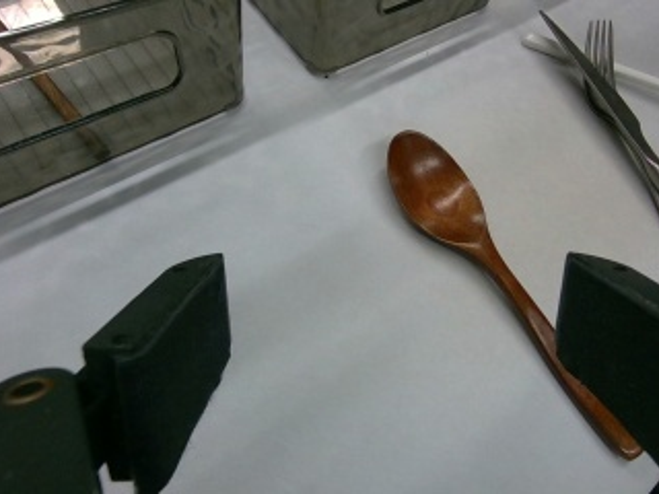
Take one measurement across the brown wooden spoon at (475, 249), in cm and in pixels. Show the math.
Actual size ≈ 18.2 cm
Edge pixels: (391, 138), (631, 457)
Size in the image = √((631 − 391)² + (457 − 138)²) = 399 px
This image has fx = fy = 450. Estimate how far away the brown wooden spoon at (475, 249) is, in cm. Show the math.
Depth = focal length × actual size ÷ size in the image = 450 × 18.2 ÷ 399 = 20.5 cm
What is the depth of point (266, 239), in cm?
21.0
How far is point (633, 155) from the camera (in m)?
0.271
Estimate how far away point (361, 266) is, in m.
0.214
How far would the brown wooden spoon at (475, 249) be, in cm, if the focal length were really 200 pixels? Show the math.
Depth = focal length × actual size ÷ size in the image = 200 × 18.2 ÷ 399 = 9.1 cm
